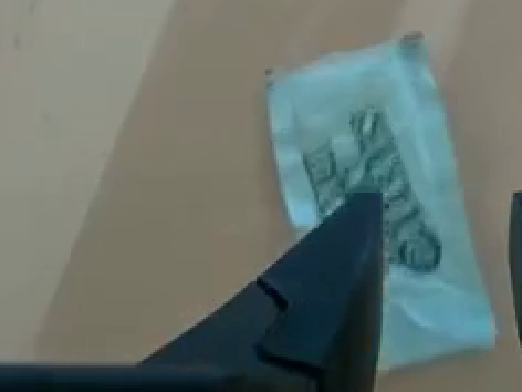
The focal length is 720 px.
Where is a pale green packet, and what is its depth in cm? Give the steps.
Position in the image: (361, 138)
Edge pixels: (340, 54), (413, 362)
Apparent size = √((413 - 340)² + (362 - 54)²) = 317 px
Physical size ≈ 6.1 cm
Distance from the camera = focal length × physical size / apparent size = 720 × 6.1 / 317 = 13.9 cm
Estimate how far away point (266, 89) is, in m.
0.148
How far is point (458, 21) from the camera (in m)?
0.148
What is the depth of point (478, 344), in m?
0.131
